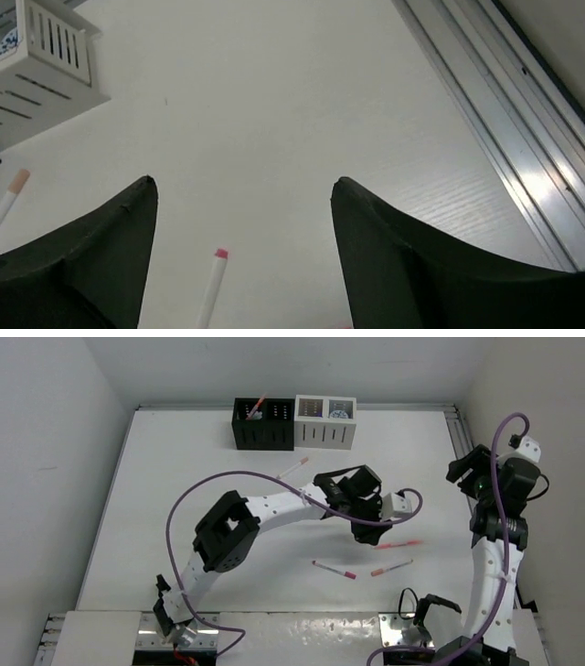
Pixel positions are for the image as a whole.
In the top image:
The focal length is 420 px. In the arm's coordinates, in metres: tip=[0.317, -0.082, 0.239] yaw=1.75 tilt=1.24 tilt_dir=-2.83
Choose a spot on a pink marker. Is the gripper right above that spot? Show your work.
Pink marker: pixel (205, 310)
Going straight down, the gripper lands at: (354, 240)
Error right in the picture ~ -0.145 m
Error up in the picture ~ -0.059 m
Picture right, in the arm's axes = (cos(yaw), sin(yaw)) = (cos(1.75), sin(1.75)) = (-0.178, 0.984)
Picture up, in the arm's axes = (-sin(yaw), cos(yaw)) = (-0.984, -0.178)
Move = error right * picture right + error up * picture up = -0.145 * (-0.178, 0.984) + (-0.059) * (-0.984, -0.178) = (0.084, -0.132) m
Target = tip + move = (0.317, -0.082) + (0.084, -0.132) = (0.401, -0.214) m
Length of the move = sqrt(0.084**2 + (-0.132)**2) = 0.156 m
Lined up (within 0.02 m)? 0.156 >= 0.02, so no
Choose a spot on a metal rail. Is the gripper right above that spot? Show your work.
Metal rail: pixel (457, 43)
Going straight down, the gripper lands at: (354, 240)
Error right in the picture ~ 0.113 m
Error up in the picture ~ 0.178 m
Picture right, in the arm's axes = (cos(yaw), sin(yaw)) = (cos(1.75), sin(1.75)) = (-0.178, 0.984)
Picture up, in the arm's axes = (-sin(yaw), cos(yaw)) = (-0.984, -0.178)
Move = error right * picture right + error up * picture up = 0.113 * (-0.178, 0.984) + 0.178 * (-0.984, -0.178) = (-0.195, 0.080) m
Target = tip + move = (0.317, -0.082) + (-0.195, 0.080) = (0.122, -0.002) m
Length of the move = sqrt((-0.195)**2 + 0.080**2) = 0.211 m
Lined up (within 0.02 m)? 0.211 >= 0.02, so no
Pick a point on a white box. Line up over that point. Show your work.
White box: pixel (6, 82)
Going straight down, the gripper lands at: (354, 240)
Error right in the picture ~ -0.329 m
Error up in the picture ~ 0.164 m
Picture right, in the arm's axes = (cos(yaw), sin(yaw)) = (cos(1.75), sin(1.75)) = (-0.178, 0.984)
Picture up, in the arm's axes = (-sin(yaw), cos(yaw)) = (-0.984, -0.178)
Move = error right * picture right + error up * picture up = -0.329 * (-0.178, 0.984) + 0.164 * (-0.984, -0.178) = (-0.103, -0.353) m
Target = tip + move = (0.317, -0.082) + (-0.103, -0.353) = (0.214, -0.435) m
Length of the move = sqrt((-0.103)**2 + (-0.353)**2) = 0.368 m
Lined up before the move (within 0.02 m)? 0.368 >= 0.02, so no
